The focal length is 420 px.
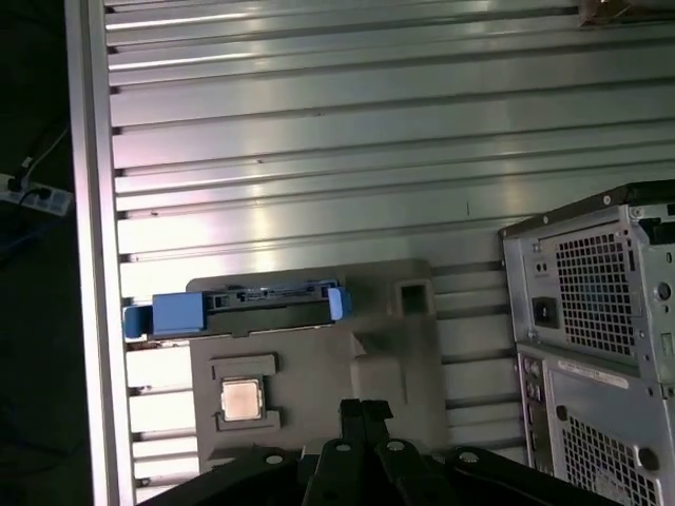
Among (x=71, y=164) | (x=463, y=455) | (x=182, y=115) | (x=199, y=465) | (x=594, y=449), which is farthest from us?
(x=71, y=164)

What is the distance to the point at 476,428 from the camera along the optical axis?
14.56 inches

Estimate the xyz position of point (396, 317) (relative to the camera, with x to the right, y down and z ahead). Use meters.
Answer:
(0.053, 0.052, 0.370)

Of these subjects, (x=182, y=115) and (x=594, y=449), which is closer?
(x=594, y=449)

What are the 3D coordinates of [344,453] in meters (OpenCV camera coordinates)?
(0.002, 0.049, 0.104)

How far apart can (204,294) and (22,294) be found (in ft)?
4.166

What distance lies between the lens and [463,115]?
390mm

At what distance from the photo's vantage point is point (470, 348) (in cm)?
37.5

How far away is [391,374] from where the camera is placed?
1.202 ft

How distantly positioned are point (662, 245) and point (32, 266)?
142.5cm

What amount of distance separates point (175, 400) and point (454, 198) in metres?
0.310

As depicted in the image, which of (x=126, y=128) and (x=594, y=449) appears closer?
(x=594, y=449)

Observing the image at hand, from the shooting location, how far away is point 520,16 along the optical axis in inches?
15.66

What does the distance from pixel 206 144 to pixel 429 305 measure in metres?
0.248

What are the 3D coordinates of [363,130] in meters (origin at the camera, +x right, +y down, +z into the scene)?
(0.026, -0.120, 0.388)

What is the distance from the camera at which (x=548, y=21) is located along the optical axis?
0.397m

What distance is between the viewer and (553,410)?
0.311m

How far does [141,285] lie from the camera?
37.8 centimetres

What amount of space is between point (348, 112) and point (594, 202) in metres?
0.229

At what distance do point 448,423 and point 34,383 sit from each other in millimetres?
1263

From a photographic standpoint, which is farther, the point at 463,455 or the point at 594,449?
the point at 594,449

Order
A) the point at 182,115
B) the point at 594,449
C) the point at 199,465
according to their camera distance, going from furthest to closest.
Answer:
the point at 182,115, the point at 199,465, the point at 594,449

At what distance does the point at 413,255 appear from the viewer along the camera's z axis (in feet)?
1.248
